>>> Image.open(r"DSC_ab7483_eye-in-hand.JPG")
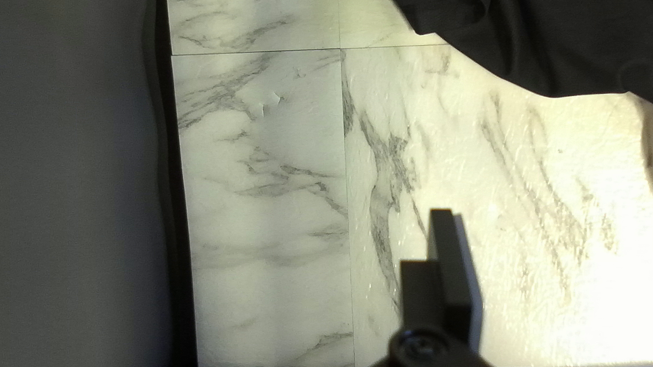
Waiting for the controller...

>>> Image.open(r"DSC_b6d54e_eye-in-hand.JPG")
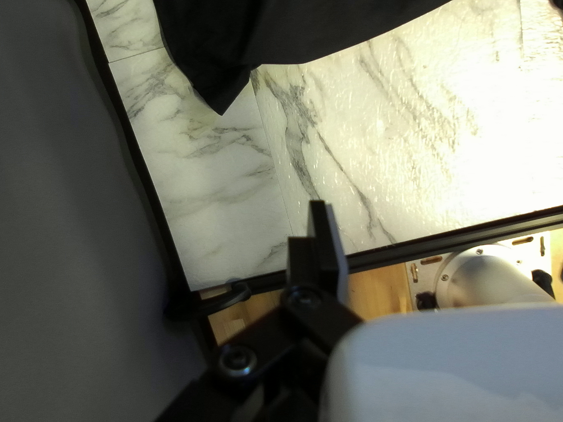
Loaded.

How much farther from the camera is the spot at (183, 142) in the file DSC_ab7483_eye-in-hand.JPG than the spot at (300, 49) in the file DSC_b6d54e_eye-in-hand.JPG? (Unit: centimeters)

10.1 cm

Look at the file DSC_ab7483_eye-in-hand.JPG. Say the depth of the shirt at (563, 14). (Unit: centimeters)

51.9 cm

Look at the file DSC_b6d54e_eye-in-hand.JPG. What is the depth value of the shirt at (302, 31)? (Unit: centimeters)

46.9 cm

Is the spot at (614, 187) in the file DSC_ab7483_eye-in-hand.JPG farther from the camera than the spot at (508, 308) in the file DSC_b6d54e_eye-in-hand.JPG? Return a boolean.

true

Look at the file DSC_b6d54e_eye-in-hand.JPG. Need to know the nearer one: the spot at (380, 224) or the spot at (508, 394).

the spot at (508, 394)

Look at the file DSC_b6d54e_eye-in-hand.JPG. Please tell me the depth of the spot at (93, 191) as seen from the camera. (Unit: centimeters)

44.4 cm

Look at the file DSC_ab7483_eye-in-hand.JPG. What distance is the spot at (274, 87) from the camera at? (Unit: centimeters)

56.8 cm

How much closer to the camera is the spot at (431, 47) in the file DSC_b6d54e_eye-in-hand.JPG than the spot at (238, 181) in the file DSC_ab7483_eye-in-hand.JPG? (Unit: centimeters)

8.7 cm

